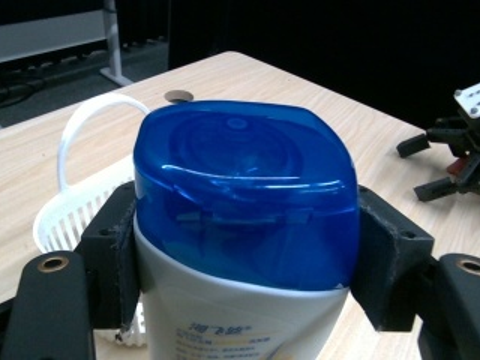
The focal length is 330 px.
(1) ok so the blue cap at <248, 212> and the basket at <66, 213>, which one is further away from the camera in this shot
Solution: the basket
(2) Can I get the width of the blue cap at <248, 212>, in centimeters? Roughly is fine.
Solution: roughly 5 centimeters
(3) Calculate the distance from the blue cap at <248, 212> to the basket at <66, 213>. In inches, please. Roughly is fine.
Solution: roughly 8 inches
